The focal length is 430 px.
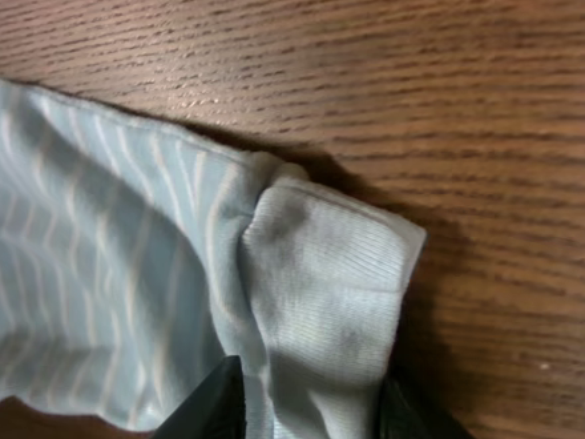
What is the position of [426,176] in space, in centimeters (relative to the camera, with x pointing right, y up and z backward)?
(2.6, 0.9, -8.4)

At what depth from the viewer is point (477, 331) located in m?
0.09

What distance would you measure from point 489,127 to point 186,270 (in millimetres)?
80

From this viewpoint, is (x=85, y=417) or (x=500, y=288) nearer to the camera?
(x=500, y=288)

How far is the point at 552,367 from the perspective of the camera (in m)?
0.08

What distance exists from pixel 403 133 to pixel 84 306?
10.8cm

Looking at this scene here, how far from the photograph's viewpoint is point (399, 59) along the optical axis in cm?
8.1

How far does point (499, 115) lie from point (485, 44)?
0.042 ft

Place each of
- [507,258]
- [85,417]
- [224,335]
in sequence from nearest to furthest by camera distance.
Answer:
1. [507,258]
2. [224,335]
3. [85,417]

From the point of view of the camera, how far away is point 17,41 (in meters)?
0.12

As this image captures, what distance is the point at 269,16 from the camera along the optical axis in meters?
0.09

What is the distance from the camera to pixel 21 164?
0.13 metres

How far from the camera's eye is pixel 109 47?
0.11 m

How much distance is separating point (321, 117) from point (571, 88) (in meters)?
0.05

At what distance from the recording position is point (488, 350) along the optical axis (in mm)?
85

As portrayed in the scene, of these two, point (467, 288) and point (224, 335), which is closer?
point (467, 288)

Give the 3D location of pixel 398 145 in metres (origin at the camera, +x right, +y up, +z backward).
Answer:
(0.021, 0.015, -0.085)

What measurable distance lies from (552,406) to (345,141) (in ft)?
0.22

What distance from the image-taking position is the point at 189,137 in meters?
0.10

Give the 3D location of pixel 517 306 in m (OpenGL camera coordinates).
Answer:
(0.044, -0.017, -0.081)

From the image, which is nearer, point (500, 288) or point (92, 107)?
point (500, 288)

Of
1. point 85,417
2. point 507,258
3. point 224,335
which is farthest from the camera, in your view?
point 85,417

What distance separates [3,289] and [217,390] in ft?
0.37
